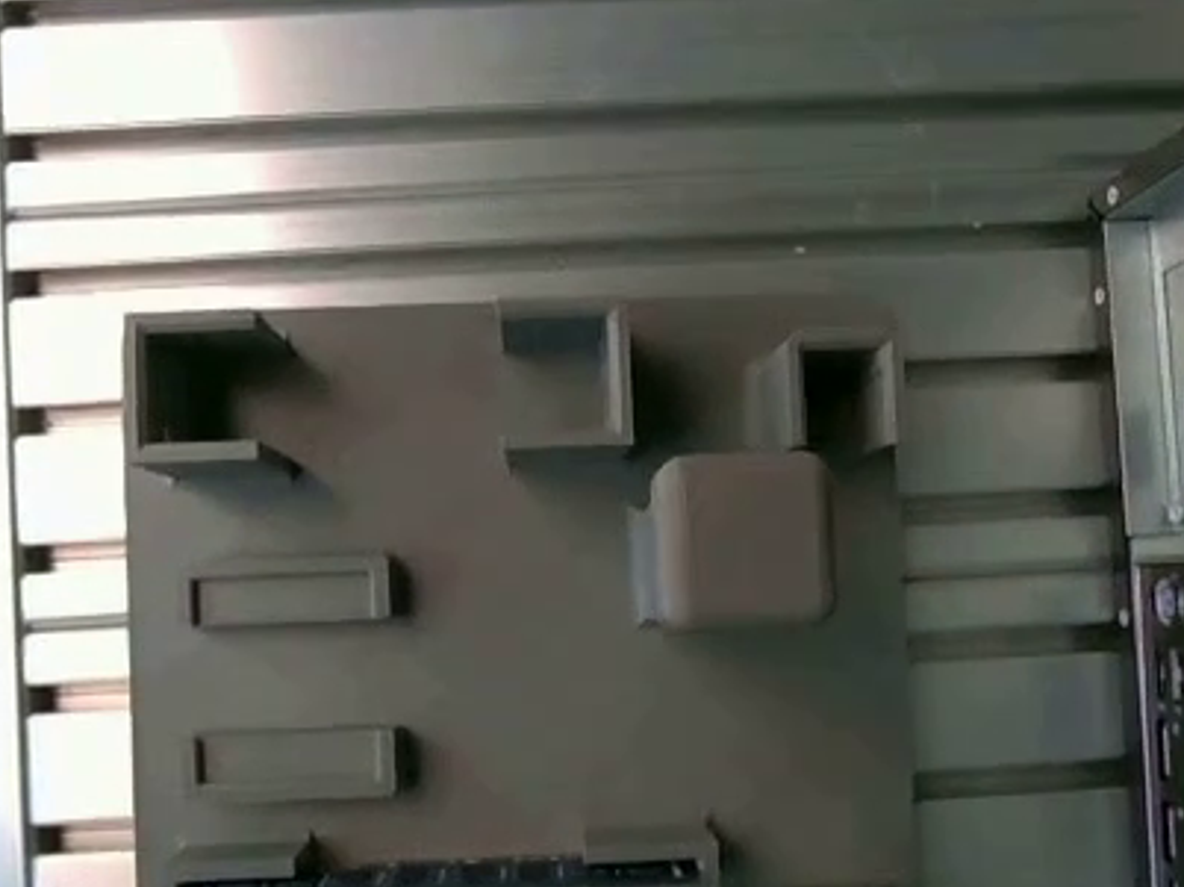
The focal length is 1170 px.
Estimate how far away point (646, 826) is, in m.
0.322
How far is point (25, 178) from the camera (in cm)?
33.5
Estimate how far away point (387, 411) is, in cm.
32.9
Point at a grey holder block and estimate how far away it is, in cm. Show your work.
Position in the image: (192, 363)
Edge pixels: (206, 313), (211, 475)
Size in pixels = sqrt((211 - 206)^2 + (475 - 313)^2) = 162 px
Physical size: about 4.1 cm
Distance = focal length * physical size / size in pixels = 1170 * 4.1 / 162 = 29.6 cm
